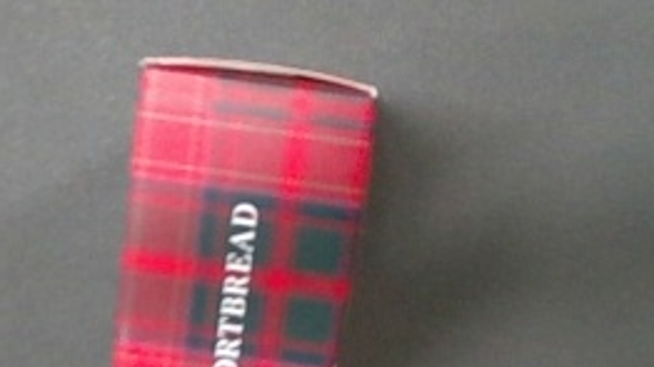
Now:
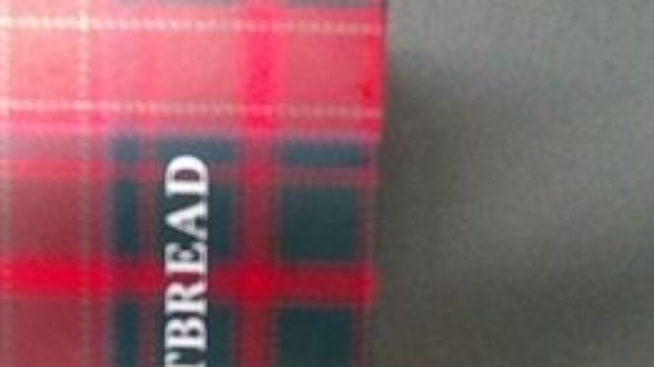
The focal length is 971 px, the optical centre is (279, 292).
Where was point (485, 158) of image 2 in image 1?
[420, 171]
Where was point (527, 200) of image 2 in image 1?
[451, 202]
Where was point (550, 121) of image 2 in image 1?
[468, 143]
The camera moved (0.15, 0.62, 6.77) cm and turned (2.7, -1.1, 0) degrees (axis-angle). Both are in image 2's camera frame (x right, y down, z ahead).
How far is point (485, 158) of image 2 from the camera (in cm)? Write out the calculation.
Match in image 1: (420, 171)
Lens distortion: small
Without the rotation = (420, 171) rotated by (-2.7, 1.1, 0) degrees = (438, 217)
Disparity in y = 217 - 158 = 59 px
Pixels from centre = 217 - 292 = -75 px
Depth = (focal length · move down - pixels from centre · move ahead) / disparity = (971 · 0.62 - (-75) · 6.77) / 59 = (602.02 - (-507.75)) / 59 = 1109.77 / 59 = 18.8 cm
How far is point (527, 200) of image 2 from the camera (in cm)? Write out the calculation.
Match in image 1: (451, 202)
Lens distortion: small
Without the rotation = (451, 202) rotated by (-2.7, 1.1, 0) degrees = (470, 248)
Disparity in x = 470 - 527 = -57 px
Pixels from centre = 470 - 279 = 191 px
Depth = (focal length · move right - pixels from centre · move ahead) / disparity = (971 · 0.15 - 191 · 6.77) / (-57) = (145.65 - 1293.07) / (-57) = -1147.42 / (-57) = 20.1 cm
